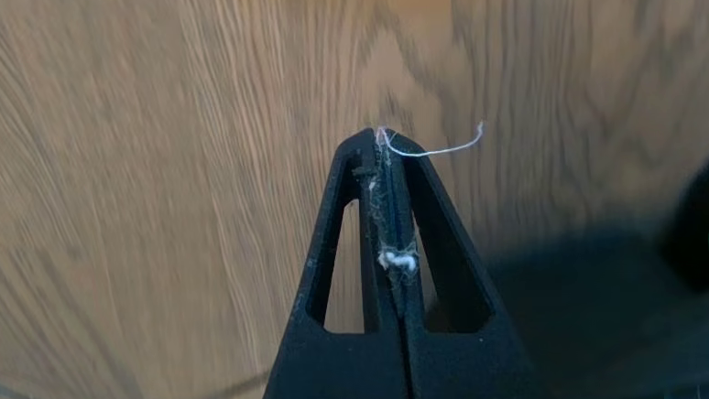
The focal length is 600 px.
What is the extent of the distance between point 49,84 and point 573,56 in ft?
1.31

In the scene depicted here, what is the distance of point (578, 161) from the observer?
1.649 feet

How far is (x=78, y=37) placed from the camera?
1.367 feet

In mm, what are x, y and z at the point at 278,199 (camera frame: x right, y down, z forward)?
(-69, 1, 525)

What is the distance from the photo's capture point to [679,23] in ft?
1.38

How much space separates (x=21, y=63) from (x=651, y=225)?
55.3 centimetres

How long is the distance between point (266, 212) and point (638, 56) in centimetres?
32.6

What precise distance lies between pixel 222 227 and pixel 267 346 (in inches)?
7.14

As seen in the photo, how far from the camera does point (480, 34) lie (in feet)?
1.39

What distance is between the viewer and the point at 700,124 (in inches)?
18.89

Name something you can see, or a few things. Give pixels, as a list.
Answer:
- thin cable (15, 397)

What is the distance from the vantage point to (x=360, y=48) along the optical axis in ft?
1.41

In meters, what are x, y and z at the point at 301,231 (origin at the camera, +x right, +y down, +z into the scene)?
(-0.050, 0.030, 0.549)

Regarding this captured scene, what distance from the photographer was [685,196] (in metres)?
0.52

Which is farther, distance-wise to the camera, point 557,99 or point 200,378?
point 200,378

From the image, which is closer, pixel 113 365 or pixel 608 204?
pixel 608 204

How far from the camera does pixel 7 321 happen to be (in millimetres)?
636

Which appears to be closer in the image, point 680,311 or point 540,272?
point 680,311
